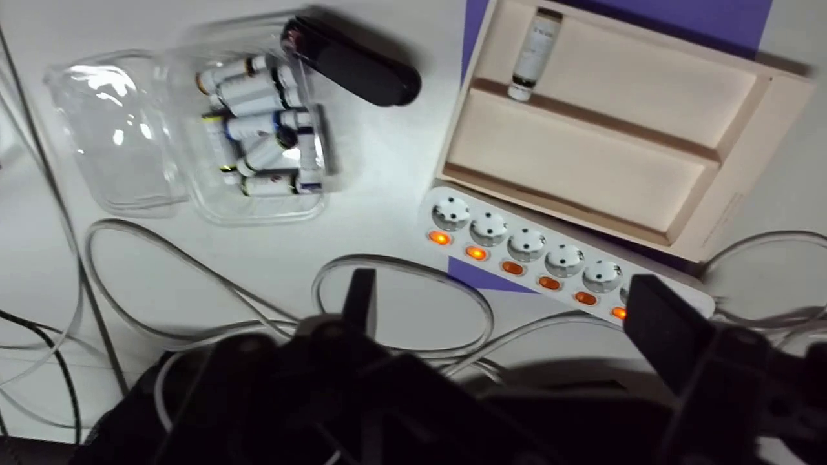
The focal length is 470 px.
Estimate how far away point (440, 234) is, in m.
0.495
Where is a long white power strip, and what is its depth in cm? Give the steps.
Position in the image: (524, 246)
Endpoints: (550, 297), (578, 229)
Apparent span = √((578 − 550)² + (297 − 229)²) = 74 px
Physical span ≈ 7.9 cm
Depth = focal length × physical span ÷ apparent span = 470 × 7.9 ÷ 74 = 50.2 cm
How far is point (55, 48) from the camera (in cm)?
50.6
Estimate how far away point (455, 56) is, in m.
0.456
